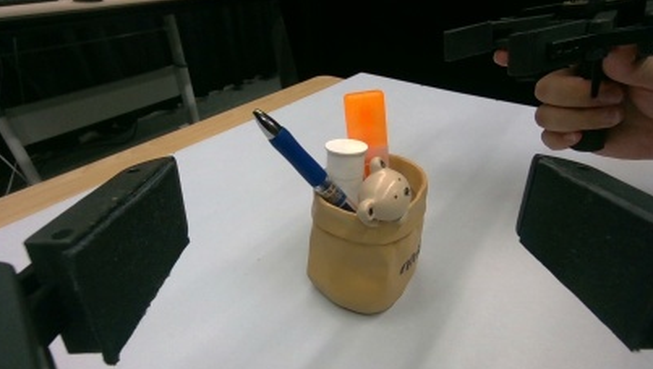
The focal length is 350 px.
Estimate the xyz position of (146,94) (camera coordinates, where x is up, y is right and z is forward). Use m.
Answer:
(0.439, -0.878, 1.698)

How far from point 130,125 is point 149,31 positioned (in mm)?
539

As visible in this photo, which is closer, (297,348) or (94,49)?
(297,348)

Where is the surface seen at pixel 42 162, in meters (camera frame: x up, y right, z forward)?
(0.109, -1.417, 1.728)

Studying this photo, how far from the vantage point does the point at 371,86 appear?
60.3 cm

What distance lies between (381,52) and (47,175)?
161.3 cm

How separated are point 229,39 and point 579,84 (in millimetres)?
2441

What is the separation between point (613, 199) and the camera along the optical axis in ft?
0.232

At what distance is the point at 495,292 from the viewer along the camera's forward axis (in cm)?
24.3

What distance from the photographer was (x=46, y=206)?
1.193 ft

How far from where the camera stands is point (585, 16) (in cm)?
23.8

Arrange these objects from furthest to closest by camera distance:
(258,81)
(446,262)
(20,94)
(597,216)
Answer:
(258,81), (20,94), (446,262), (597,216)

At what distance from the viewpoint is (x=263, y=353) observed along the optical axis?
0.209 meters

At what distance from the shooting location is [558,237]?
8.4 cm

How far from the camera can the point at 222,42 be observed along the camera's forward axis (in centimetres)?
233.2

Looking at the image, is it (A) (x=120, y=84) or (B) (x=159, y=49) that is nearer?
(A) (x=120, y=84)

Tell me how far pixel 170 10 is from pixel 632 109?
4.038ft

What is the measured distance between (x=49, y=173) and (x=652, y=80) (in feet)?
6.829

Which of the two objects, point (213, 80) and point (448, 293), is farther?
point (213, 80)

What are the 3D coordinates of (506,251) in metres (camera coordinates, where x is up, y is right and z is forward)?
(-0.053, 0.141, 0.275)

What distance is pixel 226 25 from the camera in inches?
90.49

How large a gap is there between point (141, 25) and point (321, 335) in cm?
213.5

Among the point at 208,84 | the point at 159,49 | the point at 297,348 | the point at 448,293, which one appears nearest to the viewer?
the point at 297,348
